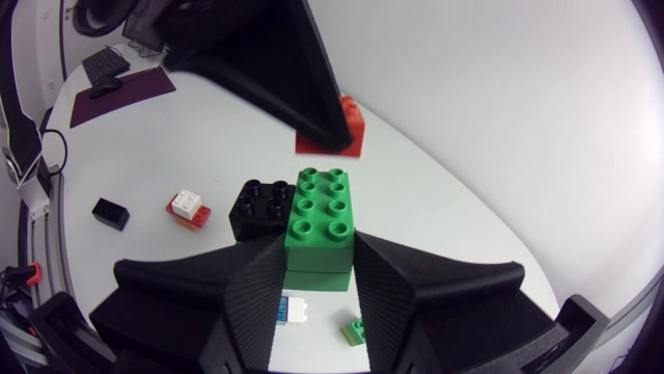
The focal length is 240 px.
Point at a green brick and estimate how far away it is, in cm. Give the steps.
Location: (319, 242)
Edges: (288, 220), (352, 220)
Apparent span = 352 − 288 = 64 px
Real span ≈ 2.9 cm
Distance from the camera = focal length × real span / apparent span = 240 × 2.9 / 64 = 10.9 cm
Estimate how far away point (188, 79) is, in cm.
61.9
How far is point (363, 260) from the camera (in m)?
0.09
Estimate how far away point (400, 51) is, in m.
0.62
